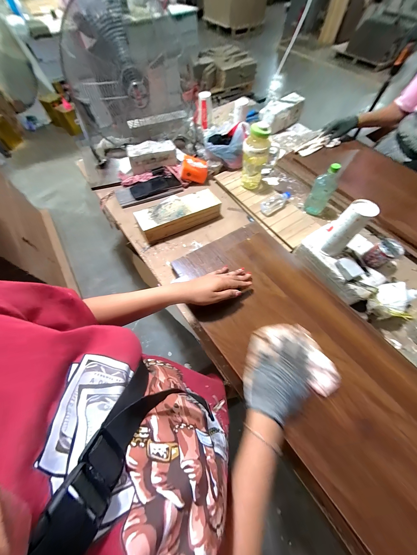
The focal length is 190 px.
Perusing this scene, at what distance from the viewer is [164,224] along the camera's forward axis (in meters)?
0.726

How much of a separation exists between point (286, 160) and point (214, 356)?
104.4cm

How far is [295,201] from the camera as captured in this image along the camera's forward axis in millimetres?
911

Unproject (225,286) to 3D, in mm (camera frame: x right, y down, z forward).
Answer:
(38, 21, 417)

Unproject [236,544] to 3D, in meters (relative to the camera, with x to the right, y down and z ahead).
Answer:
(0.035, 0.334, 0.235)

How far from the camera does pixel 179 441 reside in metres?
0.203

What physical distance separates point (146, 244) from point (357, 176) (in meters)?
1.163

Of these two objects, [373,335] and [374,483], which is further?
[373,335]

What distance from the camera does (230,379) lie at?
1.755ft

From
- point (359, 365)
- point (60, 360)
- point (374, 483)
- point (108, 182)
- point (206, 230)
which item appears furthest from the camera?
point (108, 182)

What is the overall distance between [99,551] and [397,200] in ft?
4.892

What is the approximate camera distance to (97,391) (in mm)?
197

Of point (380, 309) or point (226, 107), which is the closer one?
point (380, 309)

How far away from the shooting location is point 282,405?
12.40 inches

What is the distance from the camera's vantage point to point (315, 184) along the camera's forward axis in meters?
0.772

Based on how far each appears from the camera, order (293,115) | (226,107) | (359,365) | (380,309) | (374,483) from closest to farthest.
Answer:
(374,483), (359,365), (380,309), (293,115), (226,107)

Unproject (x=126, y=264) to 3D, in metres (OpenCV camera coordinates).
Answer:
(-0.889, -0.147, 2.052)

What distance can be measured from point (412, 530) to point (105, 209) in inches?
47.47

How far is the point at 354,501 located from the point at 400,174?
1.266m

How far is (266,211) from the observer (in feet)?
2.681

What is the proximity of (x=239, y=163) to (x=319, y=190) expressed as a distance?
41.3 cm

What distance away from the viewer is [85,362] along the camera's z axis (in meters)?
0.208

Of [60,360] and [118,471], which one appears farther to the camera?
[60,360]
